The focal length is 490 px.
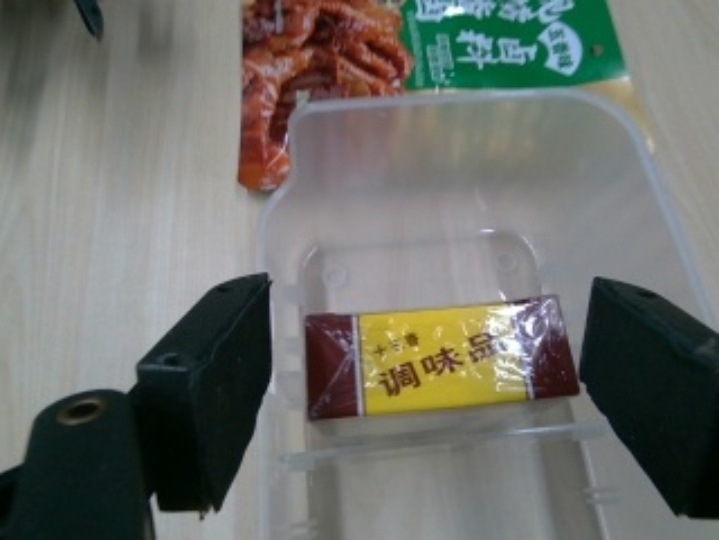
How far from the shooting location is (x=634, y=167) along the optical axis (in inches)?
6.75

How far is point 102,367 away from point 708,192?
0.34m

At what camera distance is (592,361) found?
9.4 cm

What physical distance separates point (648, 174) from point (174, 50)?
0.28 meters

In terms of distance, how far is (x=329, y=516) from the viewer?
209mm

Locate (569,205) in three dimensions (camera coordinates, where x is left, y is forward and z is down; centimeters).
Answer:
(-9.4, 21.3, -2.8)

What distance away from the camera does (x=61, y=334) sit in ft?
0.79

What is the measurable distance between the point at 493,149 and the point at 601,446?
13.9 cm

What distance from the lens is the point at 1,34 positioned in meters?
0.32

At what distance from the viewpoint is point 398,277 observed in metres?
0.25

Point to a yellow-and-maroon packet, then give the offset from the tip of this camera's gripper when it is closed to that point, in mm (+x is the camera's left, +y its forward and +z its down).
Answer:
(439,358), offset (-4, -4, 13)

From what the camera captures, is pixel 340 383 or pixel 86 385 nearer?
pixel 340 383

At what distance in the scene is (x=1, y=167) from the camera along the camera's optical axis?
0.909ft

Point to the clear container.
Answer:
(625,158)

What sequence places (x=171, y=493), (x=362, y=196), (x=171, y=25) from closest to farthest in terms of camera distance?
(x=171, y=493) → (x=362, y=196) → (x=171, y=25)

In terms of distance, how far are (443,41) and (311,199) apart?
151mm

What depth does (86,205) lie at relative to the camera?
0.27 meters

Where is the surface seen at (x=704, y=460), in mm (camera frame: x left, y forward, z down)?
(-48, 66, 27)

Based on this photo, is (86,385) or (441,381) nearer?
(441,381)
